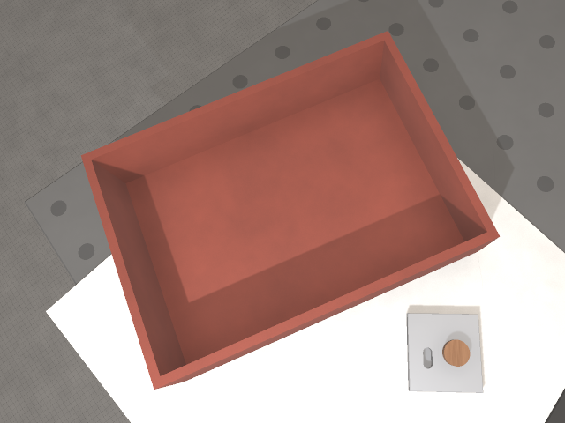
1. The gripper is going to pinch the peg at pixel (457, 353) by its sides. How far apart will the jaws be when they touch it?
~0.022 metres.
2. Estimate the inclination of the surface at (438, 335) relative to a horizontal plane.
~0 deg.
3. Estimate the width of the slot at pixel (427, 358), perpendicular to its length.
~0.008 metres.
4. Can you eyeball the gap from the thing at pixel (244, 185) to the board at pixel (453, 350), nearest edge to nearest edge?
~0.025 metres.
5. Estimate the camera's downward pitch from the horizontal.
~73 deg.
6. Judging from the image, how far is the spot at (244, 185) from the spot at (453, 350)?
~0.245 metres.
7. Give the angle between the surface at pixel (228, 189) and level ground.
~0 deg.
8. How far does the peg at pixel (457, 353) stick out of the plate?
~0.008 metres.
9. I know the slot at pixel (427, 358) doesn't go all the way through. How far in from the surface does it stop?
~0.008 metres.
